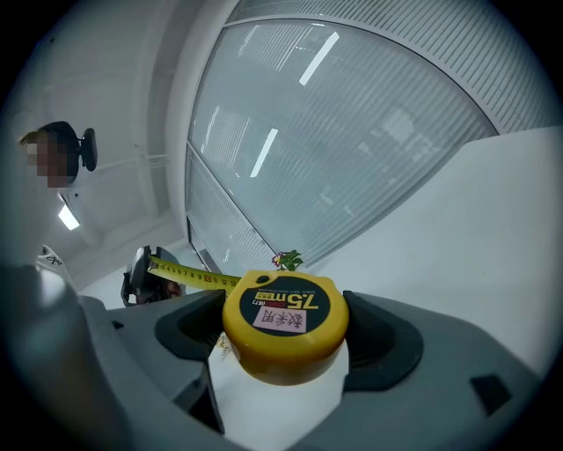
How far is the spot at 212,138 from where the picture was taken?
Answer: 80.0 cm
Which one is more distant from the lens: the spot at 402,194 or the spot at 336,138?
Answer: The spot at 336,138
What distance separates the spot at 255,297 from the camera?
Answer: 8.8 cm
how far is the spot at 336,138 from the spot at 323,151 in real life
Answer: 6.5 cm
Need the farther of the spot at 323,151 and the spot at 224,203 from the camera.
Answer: The spot at 224,203
